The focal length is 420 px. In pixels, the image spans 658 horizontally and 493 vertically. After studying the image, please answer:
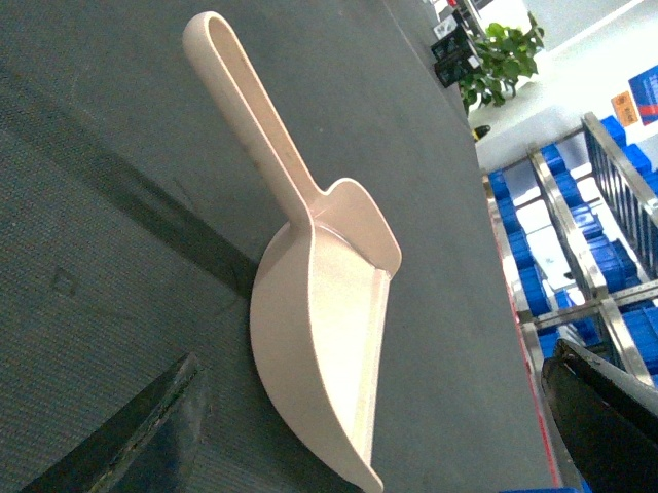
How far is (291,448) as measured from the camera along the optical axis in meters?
0.259

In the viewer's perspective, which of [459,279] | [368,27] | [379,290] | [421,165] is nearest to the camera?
[379,290]

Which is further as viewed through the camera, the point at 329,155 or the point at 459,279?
the point at 459,279

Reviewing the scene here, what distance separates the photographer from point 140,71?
0.934 ft

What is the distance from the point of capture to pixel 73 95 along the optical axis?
0.236 meters

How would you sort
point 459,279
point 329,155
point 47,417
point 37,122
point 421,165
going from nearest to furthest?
point 47,417
point 37,122
point 329,155
point 459,279
point 421,165

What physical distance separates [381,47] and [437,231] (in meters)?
0.483

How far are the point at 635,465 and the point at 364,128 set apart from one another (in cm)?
58.9

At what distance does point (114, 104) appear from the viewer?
256 mm

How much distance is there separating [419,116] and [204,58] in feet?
2.718

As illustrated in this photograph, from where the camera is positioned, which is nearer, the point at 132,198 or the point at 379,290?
the point at 132,198

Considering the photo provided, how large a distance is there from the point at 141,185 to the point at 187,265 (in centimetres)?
5.6

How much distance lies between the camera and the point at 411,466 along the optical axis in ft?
1.183

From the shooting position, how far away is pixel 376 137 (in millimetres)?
651

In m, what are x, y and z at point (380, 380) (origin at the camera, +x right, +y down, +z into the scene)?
(0.039, 0.124, 0.376)

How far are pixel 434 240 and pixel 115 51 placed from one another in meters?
0.518

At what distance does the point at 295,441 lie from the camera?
0.264 metres

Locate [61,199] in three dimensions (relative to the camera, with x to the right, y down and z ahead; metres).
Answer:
(-0.142, -0.024, 0.206)

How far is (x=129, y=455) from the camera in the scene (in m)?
0.069

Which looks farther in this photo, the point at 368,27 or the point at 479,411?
the point at 368,27

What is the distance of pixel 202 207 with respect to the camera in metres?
0.280

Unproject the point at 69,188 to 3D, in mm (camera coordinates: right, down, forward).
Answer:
(-142, -31, 212)

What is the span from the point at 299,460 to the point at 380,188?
39.4 cm
